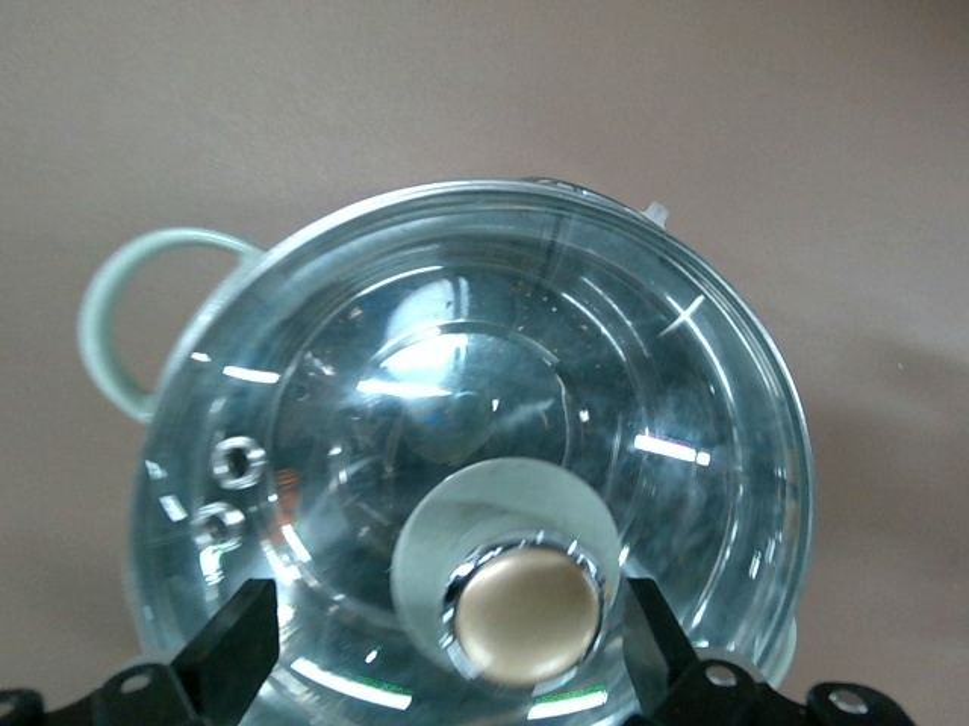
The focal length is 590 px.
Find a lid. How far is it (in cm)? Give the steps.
Location: (442, 328)
Endpoints: (144, 452), (809, 452)
Apparent size = 809 - 144 = 665 px
Physical size ≈ 23.9 cm
Depth = focal length · physical size / apparent size = 590 · 23.9 / 665 = 21.2 cm
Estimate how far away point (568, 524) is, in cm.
17.3
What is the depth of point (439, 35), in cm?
31.5
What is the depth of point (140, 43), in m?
0.293
